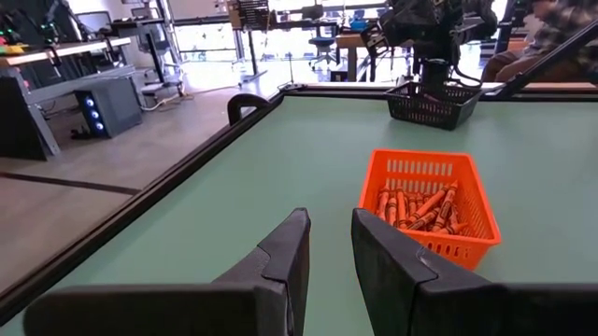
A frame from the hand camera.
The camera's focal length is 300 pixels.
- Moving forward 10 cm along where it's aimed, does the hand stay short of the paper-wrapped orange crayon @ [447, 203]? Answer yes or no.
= yes
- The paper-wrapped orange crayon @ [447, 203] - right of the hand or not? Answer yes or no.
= yes
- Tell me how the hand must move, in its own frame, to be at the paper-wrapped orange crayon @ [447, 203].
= 15.0 cm right, 9.3 cm down and 20.4 cm forward
